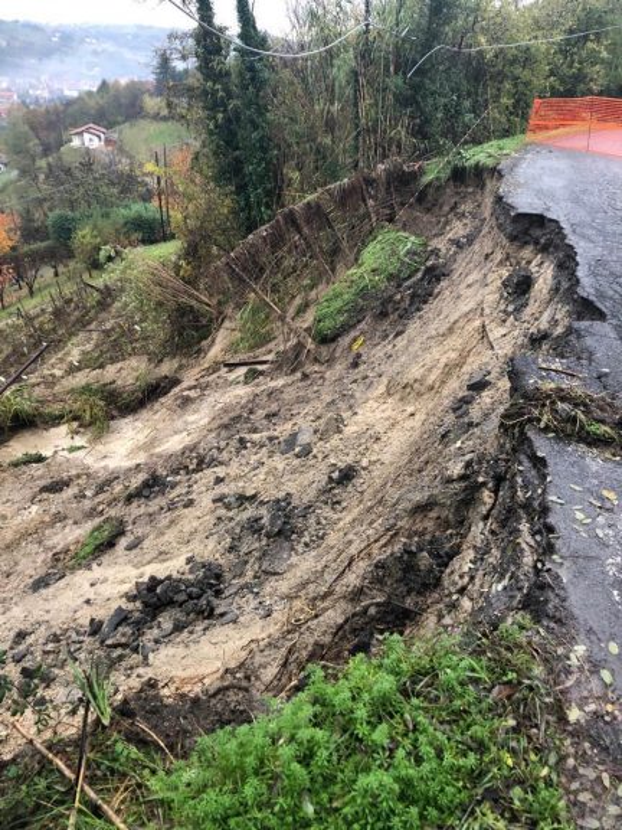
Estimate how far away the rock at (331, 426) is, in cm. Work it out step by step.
Edges: (331, 413), (331, 437)
True size ~ 24.5 cm
Apparent size = 437 - 413 = 24 px
Focal length ~ 610 px
Distance from the camera = focal length * true size / apparent size = 610 * 24.5 / 24 = 622.7 cm
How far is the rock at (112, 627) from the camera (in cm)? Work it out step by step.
Edges: (127, 609), (99, 640)
True size ~ 31.5 cm
Apparent size = sqrt((127 - 99)**2 + (640 - 609)**2) = 42 px
Distance from the camera = focal length * true size / apparent size = 610 * 31.5 / 42 = 457.5 cm
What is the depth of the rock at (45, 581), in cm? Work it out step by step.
Edges: (30, 591), (64, 571)
True size ~ 38.5 cm
Apparent size = sqrt((64 - 30)**2 + (591 - 571)**2) = 39 px
Distance from the camera = focal length * true size / apparent size = 610 * 38.5 / 39 = 602.2 cm
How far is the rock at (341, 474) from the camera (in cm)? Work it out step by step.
Edges: (328, 481), (357, 469)
True size ~ 27.3 cm
Apparent size = sqrt((357 - 328)**2 + (481 - 469)**2) = 31 px
Distance from the camera = focal length * true size / apparent size = 610 * 27.3 / 31 = 537.2 cm
